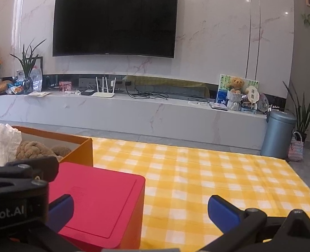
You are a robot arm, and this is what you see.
I need to know which of pixel x=292, y=145 and the checked cloth at x=215, y=182 is farther from the camera. Tell me briefly. Pixel x=292, y=145 is deeper.
In the actual world, pixel x=292, y=145 is how far from the checked cloth at x=215, y=182? Roughly is fine. Tell me briefly. My estimate is 5 ft.
Checking: how far is pixel x=53, y=211 from pixel x=260, y=2? Roughly is fine. Tell me briefly. Estimated: 7 ft.
How far away does pixel x=260, y=2 sit from the point where this was shot? Roughly is fine. Tell me briefly. I'd say 5 ft.
checking depth order, pixel x=302, y=132 or pixel x=53, y=211 nearer the camera? Tell me briefly. Pretty sure it's pixel x=53, y=211.
